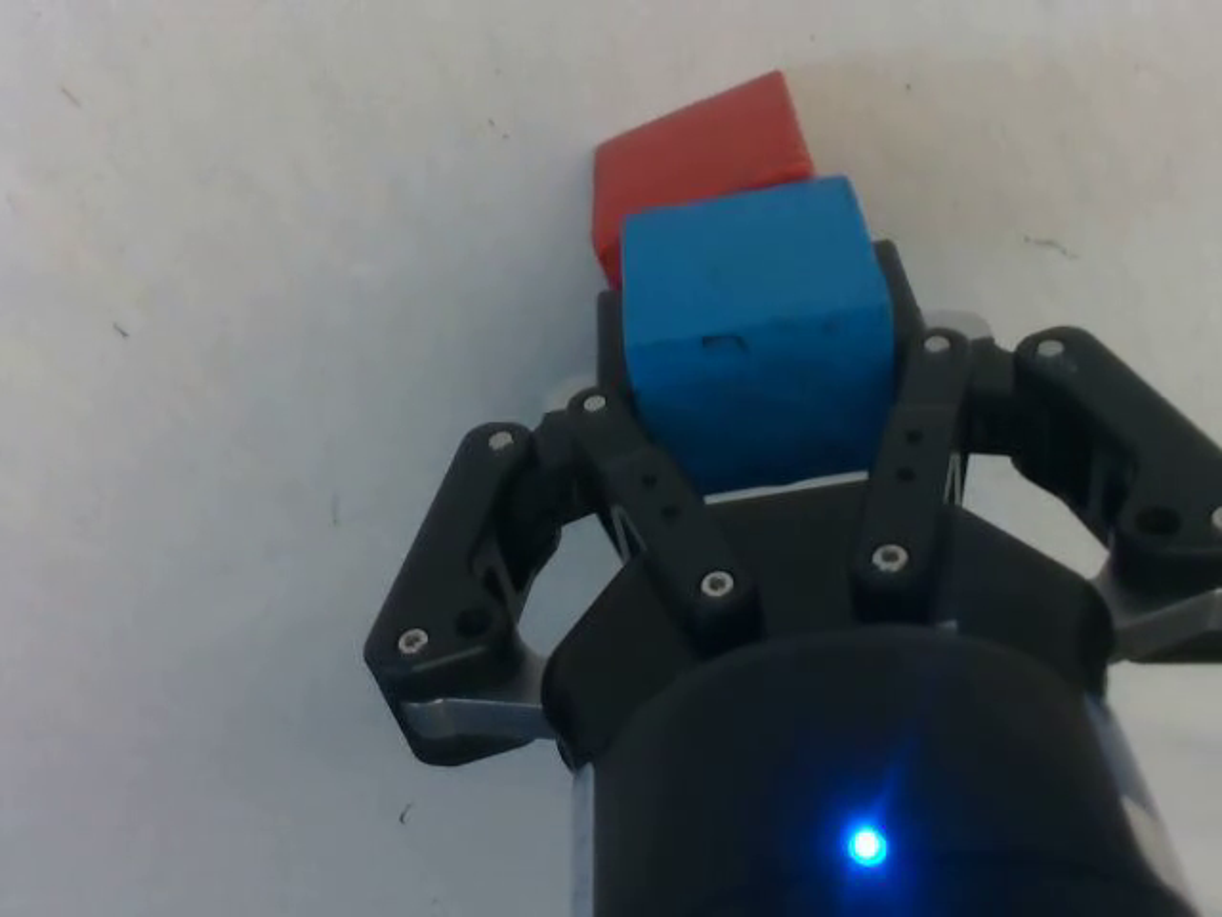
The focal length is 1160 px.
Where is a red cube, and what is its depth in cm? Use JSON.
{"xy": [697, 153], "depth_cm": 26.8}
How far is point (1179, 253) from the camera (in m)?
0.316
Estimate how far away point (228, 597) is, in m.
0.404
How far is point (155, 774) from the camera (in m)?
0.472
